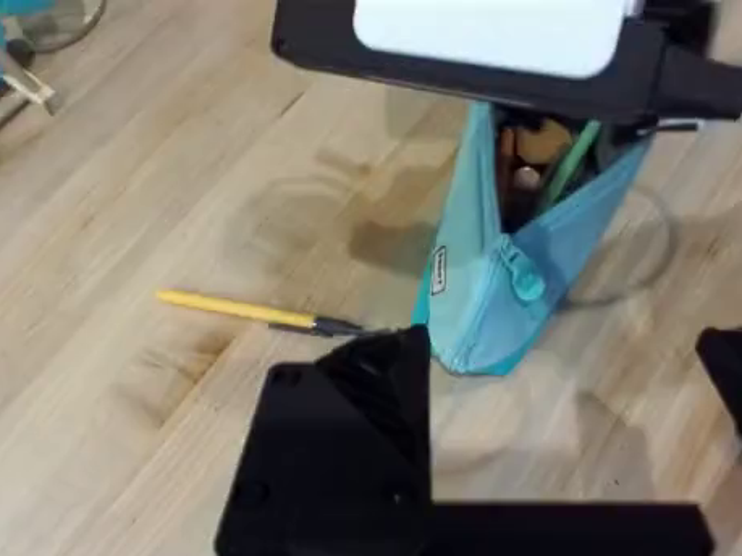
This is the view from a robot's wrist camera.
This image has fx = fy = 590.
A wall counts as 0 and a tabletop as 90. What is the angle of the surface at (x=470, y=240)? 24 deg
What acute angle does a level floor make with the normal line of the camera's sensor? 69 deg
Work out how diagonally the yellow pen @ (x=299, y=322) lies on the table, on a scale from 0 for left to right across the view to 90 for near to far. 12 deg
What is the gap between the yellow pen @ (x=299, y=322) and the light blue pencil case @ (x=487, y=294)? 35 mm
